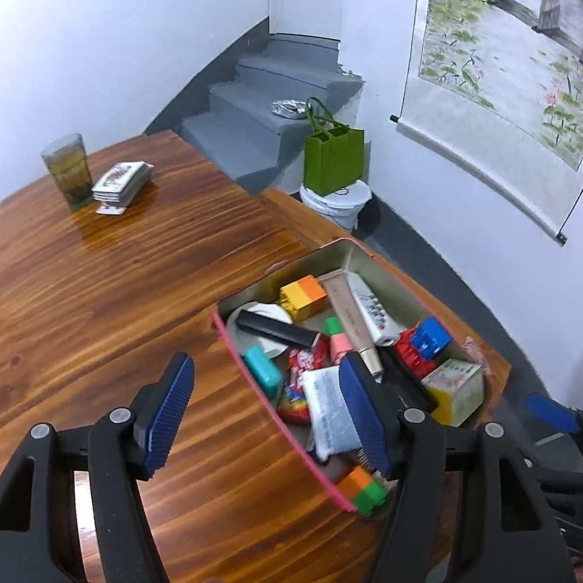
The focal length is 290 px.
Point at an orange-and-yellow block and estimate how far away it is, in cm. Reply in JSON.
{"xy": [302, 298], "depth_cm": 30.0}
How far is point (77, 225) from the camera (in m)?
0.45
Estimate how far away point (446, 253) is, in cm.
104.5
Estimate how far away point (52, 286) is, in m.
0.36
